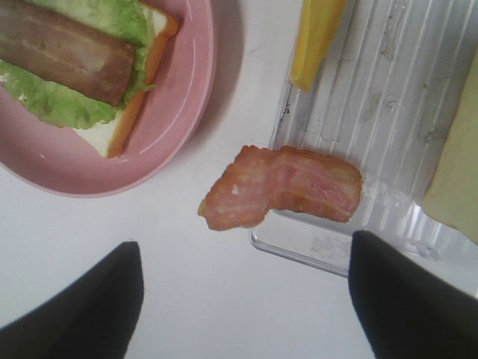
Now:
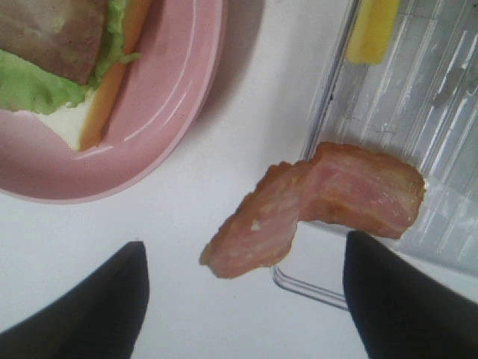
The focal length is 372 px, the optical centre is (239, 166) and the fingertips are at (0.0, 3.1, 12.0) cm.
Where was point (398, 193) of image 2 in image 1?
[344, 185]
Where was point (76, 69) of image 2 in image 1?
[111, 95]
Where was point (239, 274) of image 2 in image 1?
[225, 228]
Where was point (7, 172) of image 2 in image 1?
[50, 175]
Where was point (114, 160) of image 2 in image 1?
[132, 166]
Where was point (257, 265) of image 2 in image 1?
[238, 224]
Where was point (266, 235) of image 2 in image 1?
[244, 200]
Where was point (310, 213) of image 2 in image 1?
[281, 202]
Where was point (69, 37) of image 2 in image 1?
[107, 73]
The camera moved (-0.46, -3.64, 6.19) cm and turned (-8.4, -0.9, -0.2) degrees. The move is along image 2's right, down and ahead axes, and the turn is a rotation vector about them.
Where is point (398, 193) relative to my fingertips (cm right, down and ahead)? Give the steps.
Same point in image 1: (344, 185)
Lens distortion: small
With the camera's turn undone = (344, 185) rotated by (8.4, 0.9, 0.2) degrees = (351, 131)
Parallax in y = 131 - 193 = -62 px
Pixels from centre = 131 - 166 = -35 px
Depth = (focal length × move down - pixels from centre × move ahead) / parallax = (372 × (-3.64) - (-35) × 6.19) / (-62) = (-1354.08 - (-216.65)) / (-62) = -1137.43 / (-62) = 18.3 cm
Right of the camera = (x - centre x) × depth / focal length = (398 - 239) × 18.3 / 372 = 7.8 cm
Down from the camera = (y - centre y) × depth / focal length = (193 - 166) × 18.3 / 372 = 1.3 cm
From the fingertips = (right, down, depth) - fingertips = (7.8, 1.3, 18.3) - (0.0, 3.1, 12.0) = (7.8, -1.8, 6.3) cm
Would the fingertips close on that exact spot? no
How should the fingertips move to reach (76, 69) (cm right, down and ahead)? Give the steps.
Same point in image 1: (111, 95)
Lens distortion: small
With the camera's turn undone = (111, 95) rotated by (8.4, 0.9, 0.2) degrees = (113, 37)
Parallax in x = 113 - 76 = 37 px
Pixels from centre = 113 - 239 = -126 px
Depth = (focal length × move right - pixels from centre × move ahead) / parallax = (372 × (-0.46) - (-126) × 6.19) / 37 = (-171.12 - (-779.94)) / 37 = 608.82 / 37 = 16.5 cm
Right of the camera ≈ -7.1 cm
Down from the camera ≈ -4.2 cm
From the fingertips = (right, down, depth) - fingertips = (-7.1, -4.2, 16.5) - (0.0, 3.1, 12.0) = (-7.1, -7.3, 4.5) cm
Would the fingertips close on that exact spot? no
